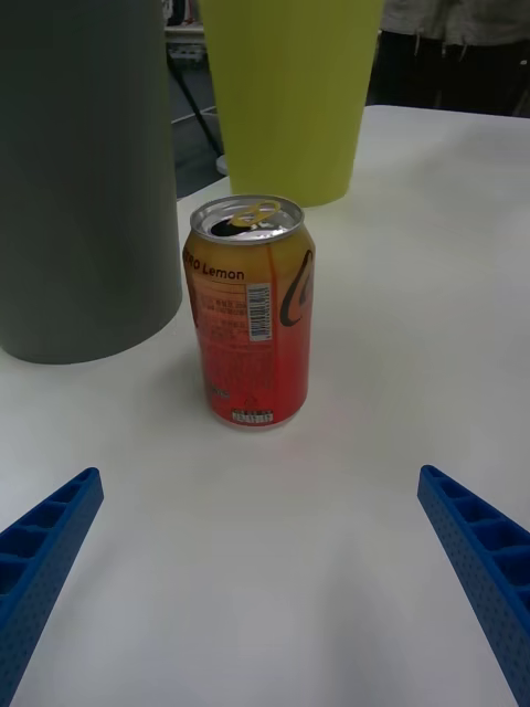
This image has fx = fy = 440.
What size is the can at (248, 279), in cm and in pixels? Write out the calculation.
Real span ~ 12.8 cm
Edge pixels: (248, 196), (248, 426)
Span in the image = 426 - 196 = 230 px
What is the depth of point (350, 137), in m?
0.49
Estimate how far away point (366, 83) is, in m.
0.47
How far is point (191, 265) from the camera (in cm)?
20.2
